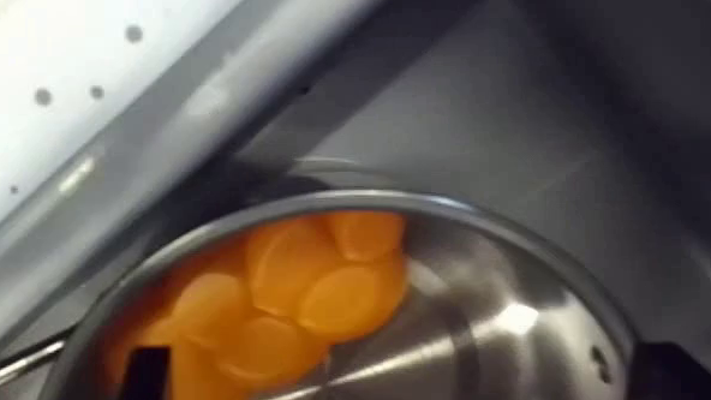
Nearer to camera: the point at (215,114), or the point at (369,257)?
=> the point at (215,114)
How far do you reckon the point at (120,186) is from the point at (215,114)?
=> 2.0 cm
depth of the point at (29,232)
=> 14.8 cm
